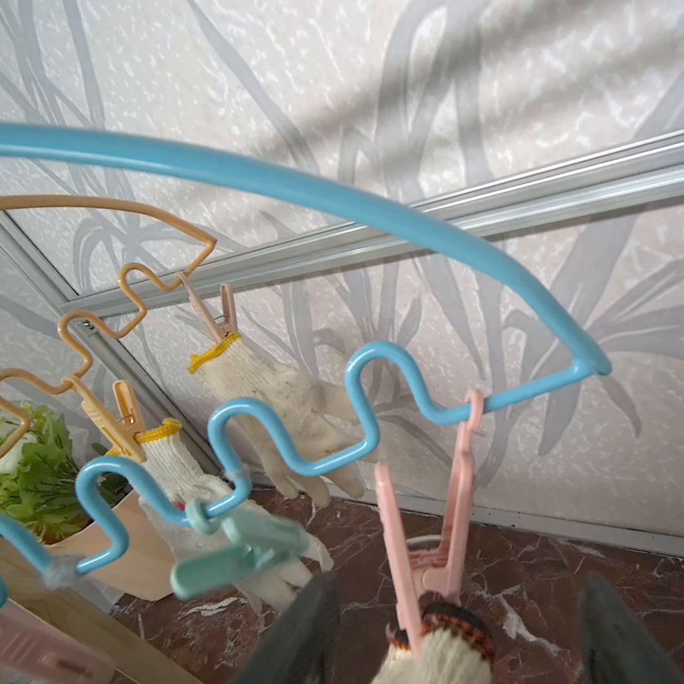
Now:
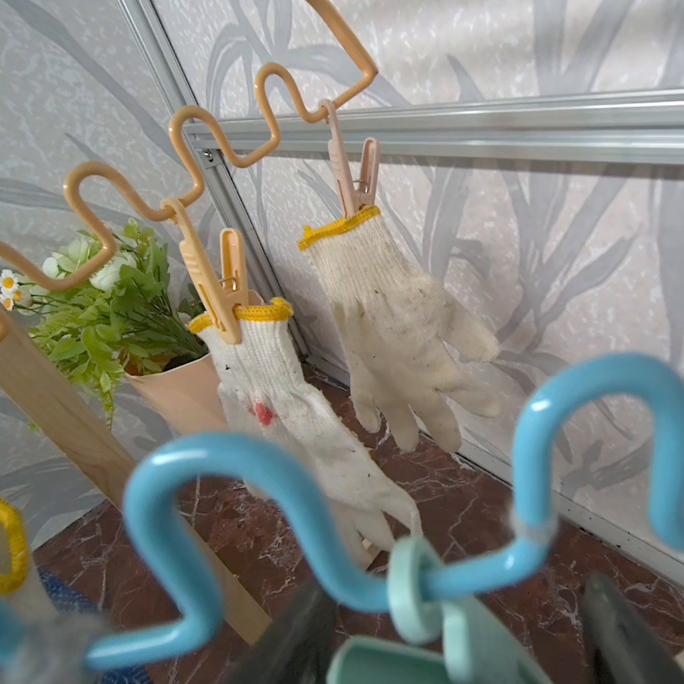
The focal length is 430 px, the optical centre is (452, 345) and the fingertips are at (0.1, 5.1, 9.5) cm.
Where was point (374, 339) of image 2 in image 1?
[263, 426]
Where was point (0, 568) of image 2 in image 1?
out of view
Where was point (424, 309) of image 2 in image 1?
[295, 395]
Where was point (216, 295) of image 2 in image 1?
[118, 431]
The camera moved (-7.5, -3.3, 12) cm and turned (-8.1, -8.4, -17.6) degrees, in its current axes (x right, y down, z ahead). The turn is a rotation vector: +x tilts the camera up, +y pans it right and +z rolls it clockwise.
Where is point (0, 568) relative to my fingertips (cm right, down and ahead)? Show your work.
Match in image 1: out of view, so can't triangulate
Depth by eye ≈ 17.7 cm
Right of the camera ≈ -18.7 cm
Down from the camera ≈ 8.6 cm
Offset = (right, down, depth) - fingertips = (-18.7, 8.6, 17.7) - (0.1, 5.1, 9.5) = (-18.8, 3.5, 8.2) cm
Would closing now pinch that exact spot? no
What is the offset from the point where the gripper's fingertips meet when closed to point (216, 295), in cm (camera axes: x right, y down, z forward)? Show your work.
Match in image 1: (118, 431)
Lens distortion: small, but non-square pixels can throw off triangulation
Depth by eye ≈ 23.1 cm
Right of the camera ≈ -12.7 cm
Down from the camera ≈ -2.5 cm
Offset = (right, down, depth) - fingertips = (-12.7, -2.5, 23.1) - (0.1, 5.1, 9.5) = (-12.8, -7.6, 13.6) cm
Would closing now pinch that exact spot? no
